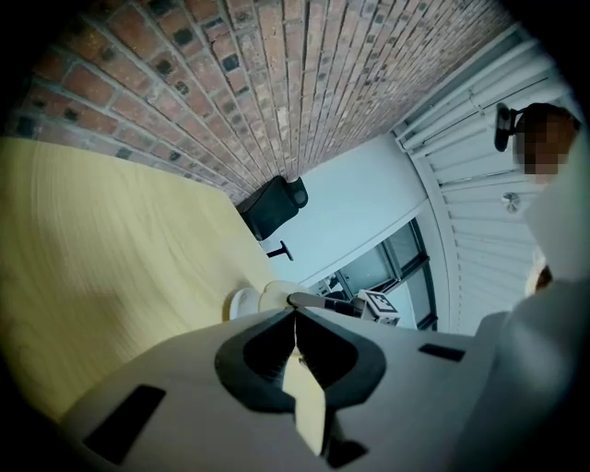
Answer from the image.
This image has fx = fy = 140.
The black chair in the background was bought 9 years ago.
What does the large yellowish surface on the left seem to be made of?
It seems to be made of light wood or a wood-look laminate.
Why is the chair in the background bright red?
It isn't red; the chair is black.
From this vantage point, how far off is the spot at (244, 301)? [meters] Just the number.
0.23
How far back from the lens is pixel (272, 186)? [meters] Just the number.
1.09
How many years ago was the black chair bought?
9 years ago
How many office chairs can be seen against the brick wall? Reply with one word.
One
